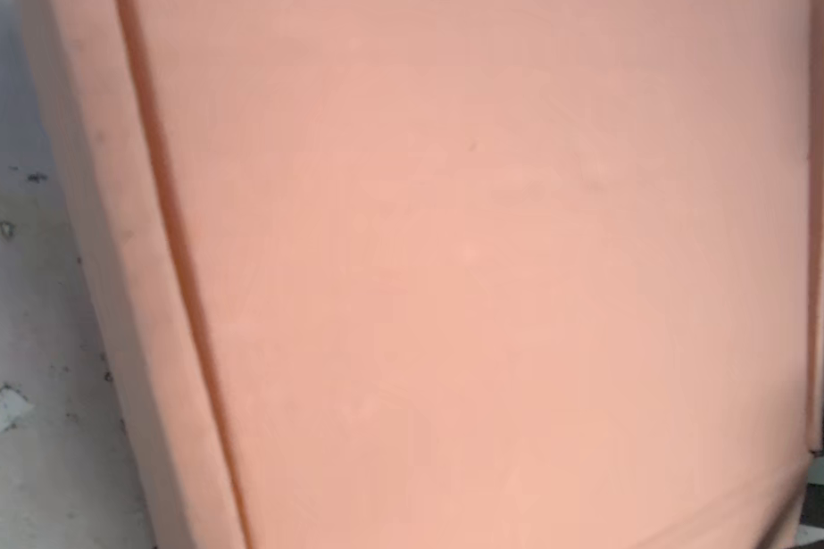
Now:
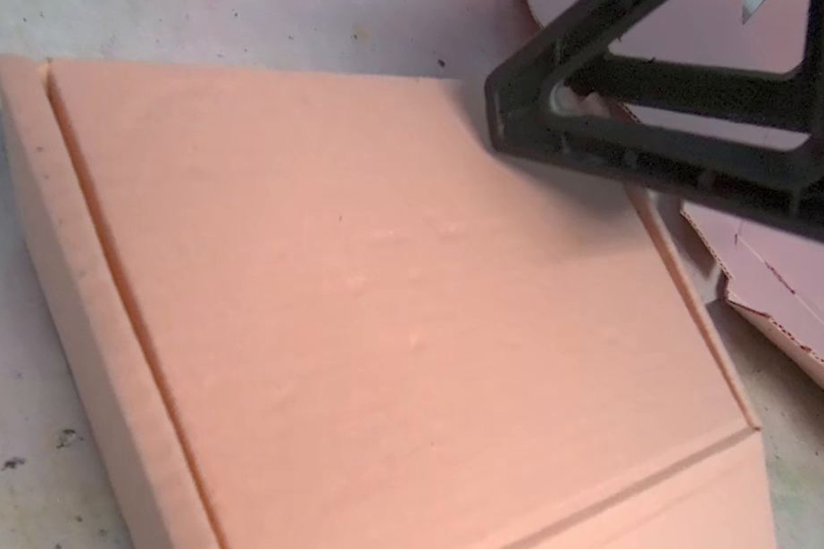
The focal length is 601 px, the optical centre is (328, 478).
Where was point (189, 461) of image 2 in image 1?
moved
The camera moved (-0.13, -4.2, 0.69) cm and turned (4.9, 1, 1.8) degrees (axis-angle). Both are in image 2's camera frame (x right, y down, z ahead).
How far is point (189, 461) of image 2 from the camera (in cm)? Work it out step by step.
Same point in image 1: it moved, so can't triangulate
Depth by eye ≈ 9.5 cm
